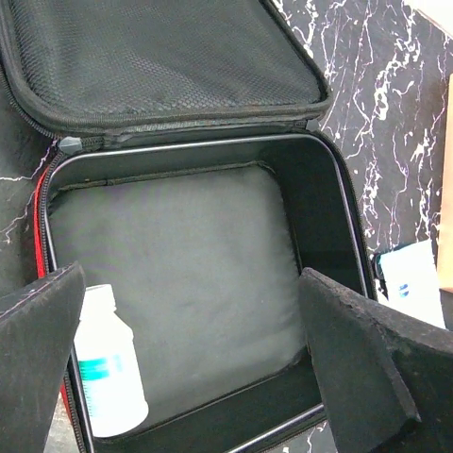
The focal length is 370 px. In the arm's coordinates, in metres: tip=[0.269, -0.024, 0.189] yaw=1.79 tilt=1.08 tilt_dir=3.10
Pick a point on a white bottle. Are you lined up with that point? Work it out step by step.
White bottle: pixel (115, 398)
Where the gripper would land if lowered straight down: (102, 279)
Gap right in the image ~ 0.004 m
Gap up in the image ~ -0.081 m
Image right, in the arm's axes = (cos(yaw), sin(yaw)) = (cos(1.79), sin(1.79)) = (-0.217, 0.976)
Image up, in the arm's axes = (-sin(yaw), cos(yaw)) = (-0.976, -0.217)
Move = gap right * image right + gap up * image up = 0.004 * (-0.217, 0.976) + (-0.081) * (-0.976, -0.217) = (0.078, 0.021) m
Target = tip + move = (0.269, -0.024) + (0.078, 0.021) = (0.347, -0.003) m
Distance to move = sqrt(0.078**2 + 0.021**2) = 0.081 m
Lined up (within 0.02 m)? 0.081 >= 0.02, so no
